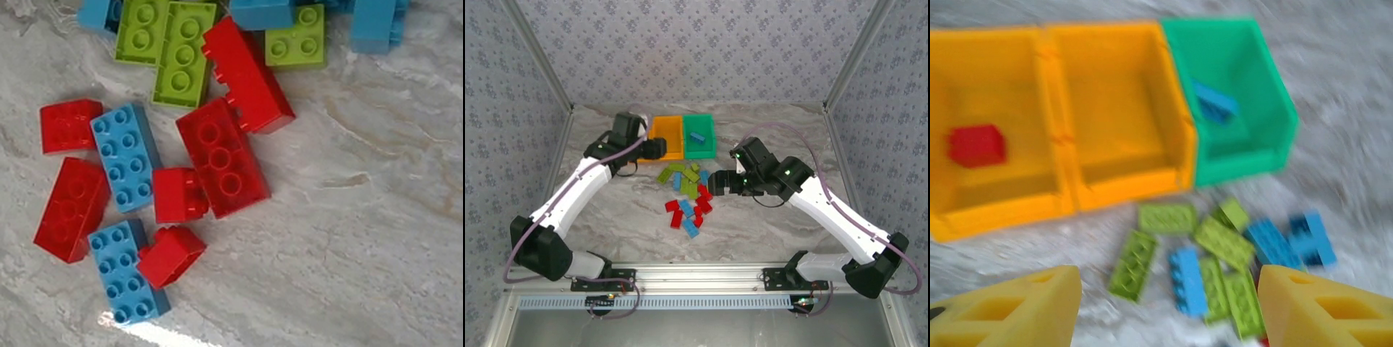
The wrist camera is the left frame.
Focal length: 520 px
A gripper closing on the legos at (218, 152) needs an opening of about 0.034 meters.
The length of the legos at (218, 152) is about 0.064 meters.
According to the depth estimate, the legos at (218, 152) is 0.299 meters from the camera.
